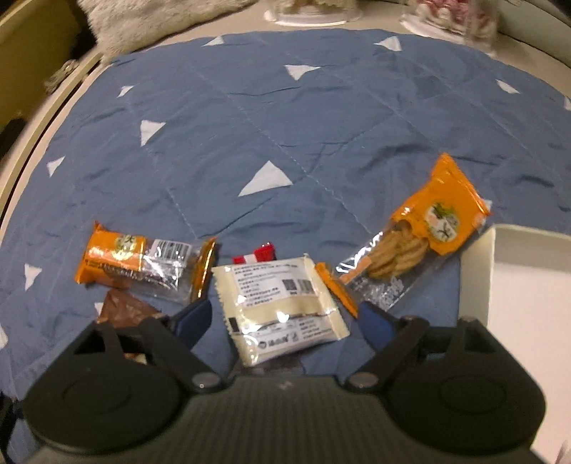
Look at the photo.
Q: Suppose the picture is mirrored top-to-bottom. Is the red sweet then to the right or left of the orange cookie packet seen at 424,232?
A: Left
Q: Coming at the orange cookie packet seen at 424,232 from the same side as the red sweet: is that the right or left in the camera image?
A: Left
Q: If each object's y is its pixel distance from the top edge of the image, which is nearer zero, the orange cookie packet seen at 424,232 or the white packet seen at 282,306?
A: The orange cookie packet
